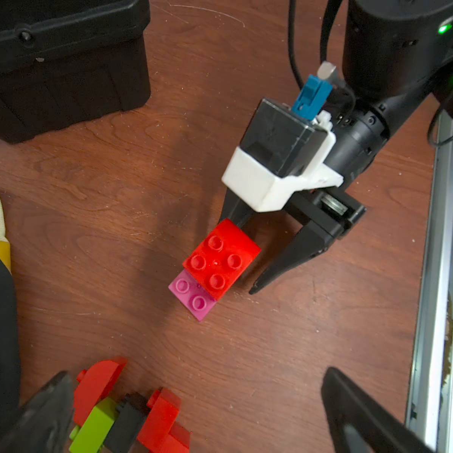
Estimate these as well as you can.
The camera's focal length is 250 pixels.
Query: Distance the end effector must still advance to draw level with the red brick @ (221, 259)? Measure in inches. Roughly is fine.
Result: 3 in.
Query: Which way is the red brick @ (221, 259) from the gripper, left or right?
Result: Right.
